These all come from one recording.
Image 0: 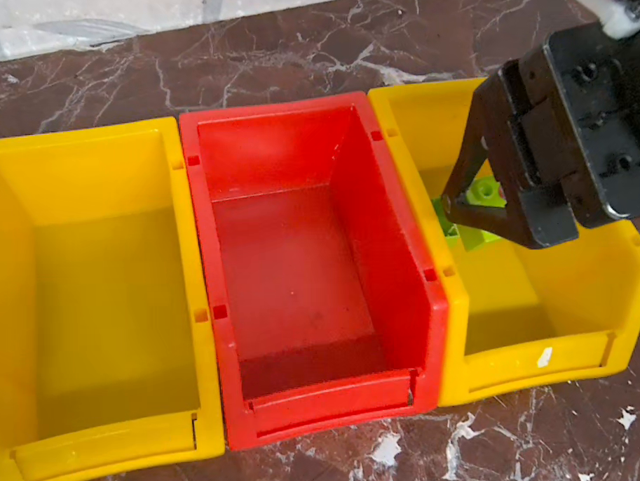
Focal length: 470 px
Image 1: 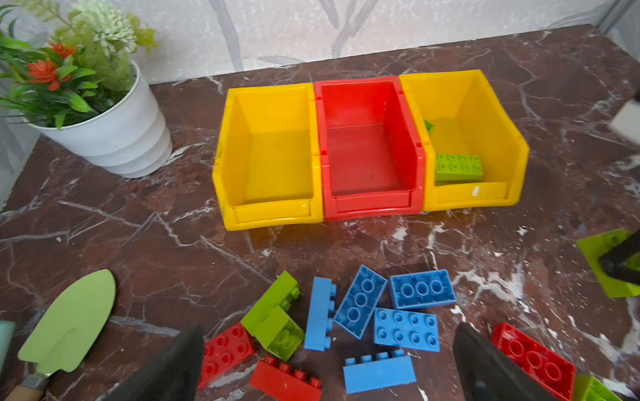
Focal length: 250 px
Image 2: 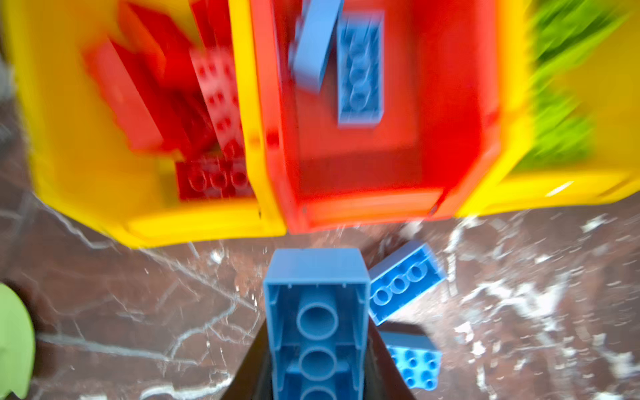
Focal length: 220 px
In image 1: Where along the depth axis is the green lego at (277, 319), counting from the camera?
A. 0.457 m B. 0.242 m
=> B.
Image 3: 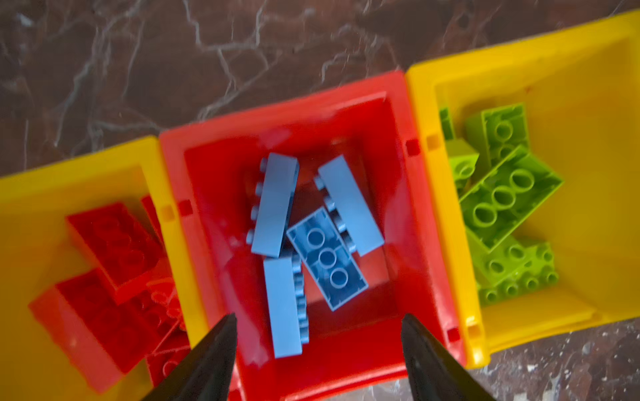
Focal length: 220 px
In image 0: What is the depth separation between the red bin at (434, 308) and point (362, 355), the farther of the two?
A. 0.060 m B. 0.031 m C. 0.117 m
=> A.
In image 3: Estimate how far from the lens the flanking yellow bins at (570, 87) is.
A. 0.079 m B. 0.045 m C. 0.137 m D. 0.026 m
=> C.
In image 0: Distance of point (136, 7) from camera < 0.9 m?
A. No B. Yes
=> B.
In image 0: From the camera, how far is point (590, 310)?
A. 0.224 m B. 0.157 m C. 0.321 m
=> C.
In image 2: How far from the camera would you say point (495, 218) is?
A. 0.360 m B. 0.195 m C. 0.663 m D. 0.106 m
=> B.
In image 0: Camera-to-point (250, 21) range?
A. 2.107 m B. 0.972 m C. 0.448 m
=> C.
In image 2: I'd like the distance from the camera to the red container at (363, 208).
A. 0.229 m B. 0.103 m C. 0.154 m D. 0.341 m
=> C.
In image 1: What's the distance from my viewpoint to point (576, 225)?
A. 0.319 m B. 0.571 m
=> A.
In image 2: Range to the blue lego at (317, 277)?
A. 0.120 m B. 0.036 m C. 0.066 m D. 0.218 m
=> C.
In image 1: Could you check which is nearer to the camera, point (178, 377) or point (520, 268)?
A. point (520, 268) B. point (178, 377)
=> B.
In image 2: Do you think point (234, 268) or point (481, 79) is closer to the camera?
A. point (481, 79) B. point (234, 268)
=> A.
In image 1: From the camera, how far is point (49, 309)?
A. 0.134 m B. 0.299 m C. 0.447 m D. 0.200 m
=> B.
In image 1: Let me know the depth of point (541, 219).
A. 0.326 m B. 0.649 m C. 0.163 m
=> A.
